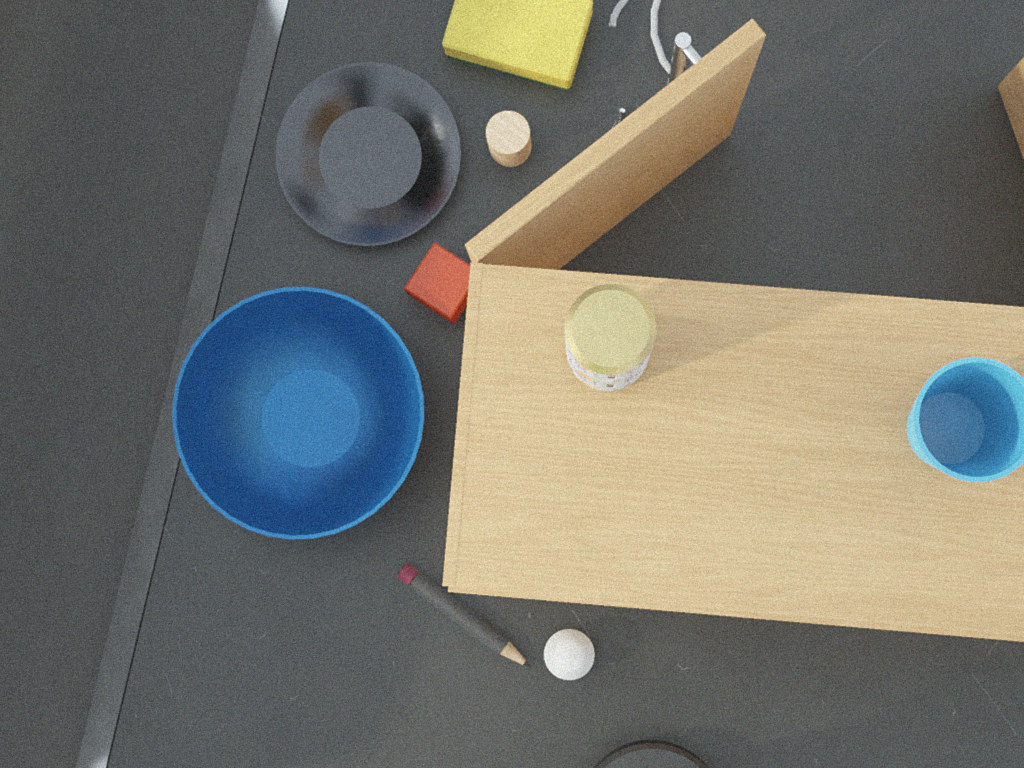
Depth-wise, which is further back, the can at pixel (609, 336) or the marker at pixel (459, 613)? The marker
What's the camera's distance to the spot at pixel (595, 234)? Roughly 1.57 metres
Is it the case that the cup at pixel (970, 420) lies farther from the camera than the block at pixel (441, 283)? No
